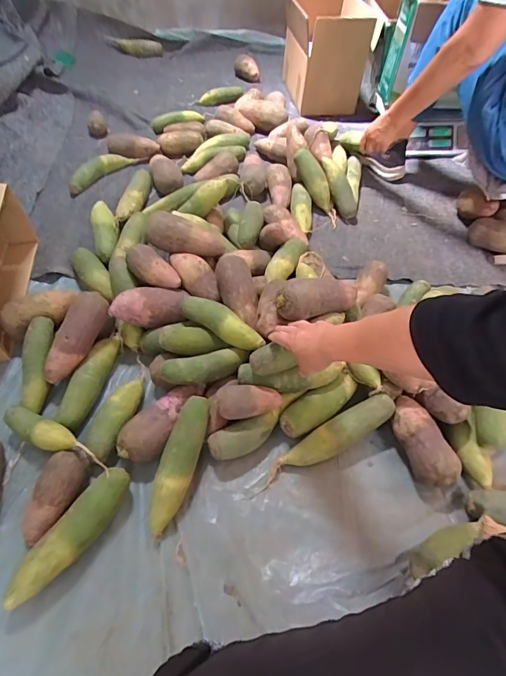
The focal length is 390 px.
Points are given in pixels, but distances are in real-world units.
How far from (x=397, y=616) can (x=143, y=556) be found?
0.447 m

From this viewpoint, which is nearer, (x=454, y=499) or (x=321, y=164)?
(x=454, y=499)

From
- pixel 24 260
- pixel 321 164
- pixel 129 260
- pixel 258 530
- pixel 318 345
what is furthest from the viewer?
pixel 321 164

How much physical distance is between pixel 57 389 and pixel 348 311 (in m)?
0.591

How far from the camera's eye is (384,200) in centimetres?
116.4

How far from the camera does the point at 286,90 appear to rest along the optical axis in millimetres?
1614

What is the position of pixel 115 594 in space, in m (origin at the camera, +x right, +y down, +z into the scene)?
(-0.202, 0.377, 0.578)

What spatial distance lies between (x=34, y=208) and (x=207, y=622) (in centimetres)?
107.1

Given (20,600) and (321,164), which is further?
(321,164)

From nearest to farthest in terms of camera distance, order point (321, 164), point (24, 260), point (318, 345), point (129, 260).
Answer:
1. point (318, 345)
2. point (129, 260)
3. point (24, 260)
4. point (321, 164)

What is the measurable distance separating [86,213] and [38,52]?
103.3 cm

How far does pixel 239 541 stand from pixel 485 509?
39.3 centimetres

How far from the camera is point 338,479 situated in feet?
2.248

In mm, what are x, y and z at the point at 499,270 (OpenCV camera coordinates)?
(635, -174, 1015)

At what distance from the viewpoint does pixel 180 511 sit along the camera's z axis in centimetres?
64.6

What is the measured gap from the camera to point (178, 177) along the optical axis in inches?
43.66

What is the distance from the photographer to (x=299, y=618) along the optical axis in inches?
22.48

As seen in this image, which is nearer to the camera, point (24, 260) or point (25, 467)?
point (25, 467)

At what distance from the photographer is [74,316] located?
2.412 ft

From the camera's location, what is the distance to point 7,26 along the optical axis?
1573 mm

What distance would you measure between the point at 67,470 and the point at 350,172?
41.27 inches

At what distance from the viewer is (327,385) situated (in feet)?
2.371

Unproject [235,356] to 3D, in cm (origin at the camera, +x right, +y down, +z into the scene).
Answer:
(-3.3, 3.4, 72.5)
